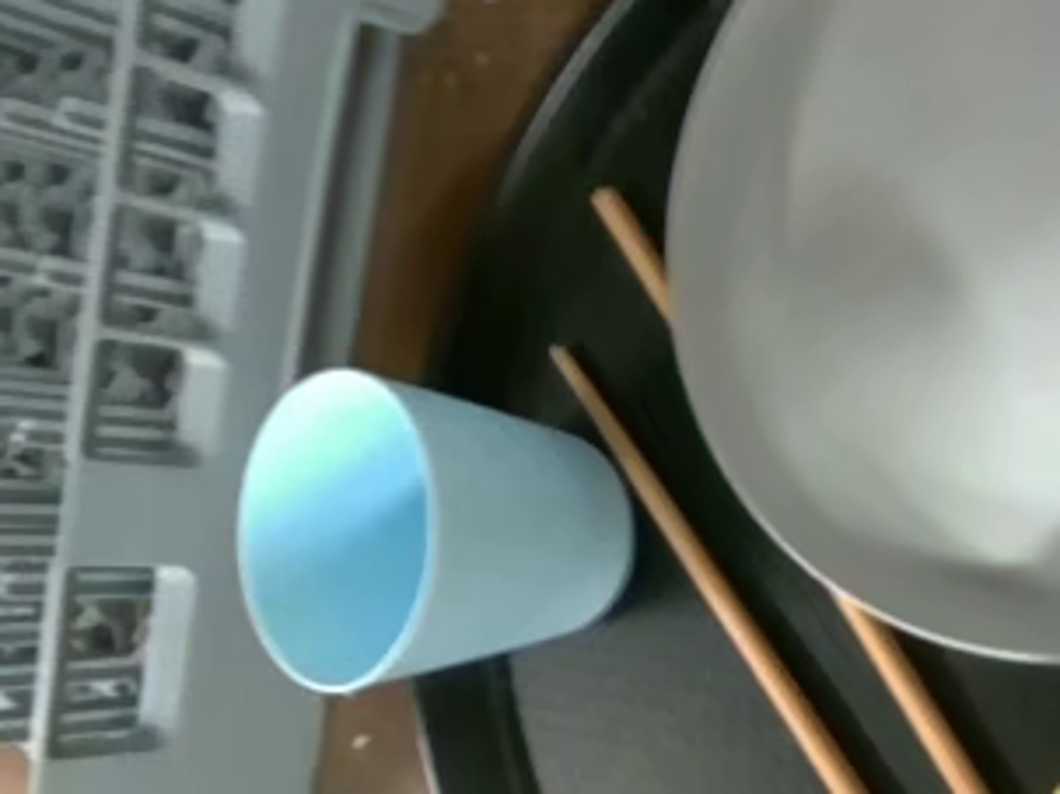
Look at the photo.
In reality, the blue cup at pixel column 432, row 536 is 6 centimeters wide.
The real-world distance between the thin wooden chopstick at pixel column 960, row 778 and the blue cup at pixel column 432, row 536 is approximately 13 centimeters.
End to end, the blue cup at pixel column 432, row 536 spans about 10 centimeters.
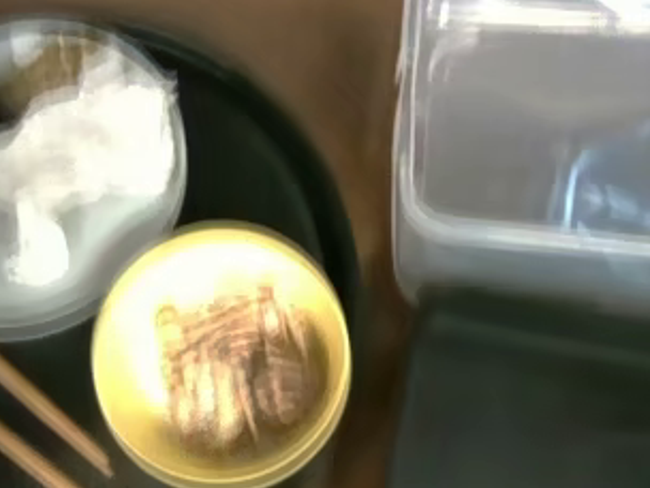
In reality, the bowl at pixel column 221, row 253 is 12 centimeters wide.
